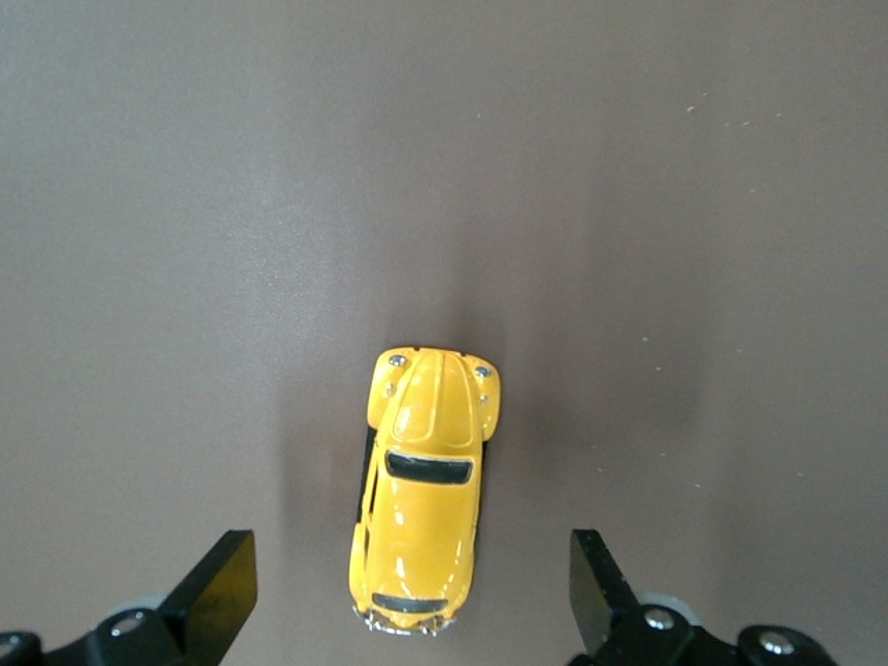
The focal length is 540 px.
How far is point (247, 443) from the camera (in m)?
0.208
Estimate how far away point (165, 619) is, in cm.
11.2
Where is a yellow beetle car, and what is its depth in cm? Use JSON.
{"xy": [433, 405], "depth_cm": 18.3}
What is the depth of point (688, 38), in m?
0.206
